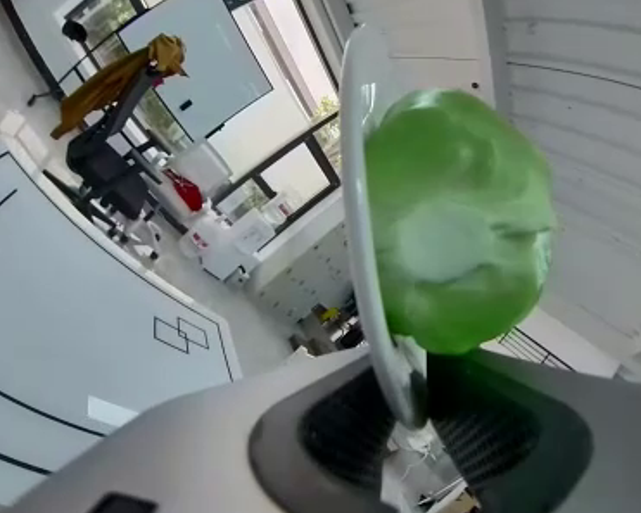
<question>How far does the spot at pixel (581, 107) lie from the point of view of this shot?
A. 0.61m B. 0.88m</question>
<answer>B</answer>
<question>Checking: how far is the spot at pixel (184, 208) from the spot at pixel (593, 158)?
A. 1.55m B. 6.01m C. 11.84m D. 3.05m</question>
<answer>D</answer>
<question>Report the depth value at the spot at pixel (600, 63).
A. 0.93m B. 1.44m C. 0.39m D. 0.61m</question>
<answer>D</answer>
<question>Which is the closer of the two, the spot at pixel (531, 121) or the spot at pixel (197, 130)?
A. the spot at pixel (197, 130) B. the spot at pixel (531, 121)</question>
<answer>B</answer>
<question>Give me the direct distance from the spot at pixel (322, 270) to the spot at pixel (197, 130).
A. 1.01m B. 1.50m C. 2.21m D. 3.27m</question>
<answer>C</answer>
